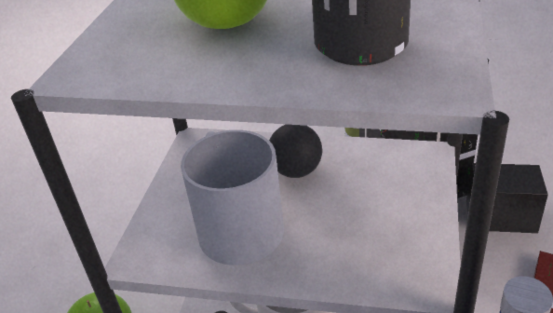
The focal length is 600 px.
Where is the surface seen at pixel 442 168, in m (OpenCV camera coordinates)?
(0.173, 0.012, 0.614)

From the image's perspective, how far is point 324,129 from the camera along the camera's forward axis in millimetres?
1028

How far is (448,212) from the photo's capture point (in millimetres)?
565

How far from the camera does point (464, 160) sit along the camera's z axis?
32.48 inches

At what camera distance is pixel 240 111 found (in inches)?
15.33

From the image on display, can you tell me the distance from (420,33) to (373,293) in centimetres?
21.8

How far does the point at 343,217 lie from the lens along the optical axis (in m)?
0.573

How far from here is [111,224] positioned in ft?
2.944

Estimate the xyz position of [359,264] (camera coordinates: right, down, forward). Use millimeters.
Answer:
(74, 95, 528)

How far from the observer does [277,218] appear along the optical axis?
0.538 m

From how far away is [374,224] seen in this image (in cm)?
56.3

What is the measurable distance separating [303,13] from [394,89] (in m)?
0.132

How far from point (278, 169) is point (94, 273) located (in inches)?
7.71

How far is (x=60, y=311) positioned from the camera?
0.783 metres

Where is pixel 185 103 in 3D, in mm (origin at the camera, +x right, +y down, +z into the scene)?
(-60, -35, 395)
